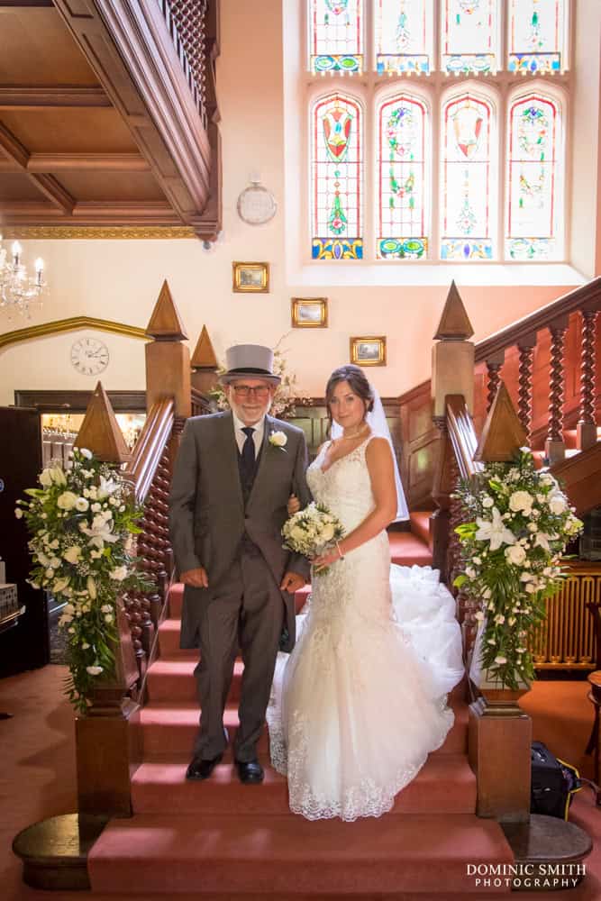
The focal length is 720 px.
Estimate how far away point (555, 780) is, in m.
3.354
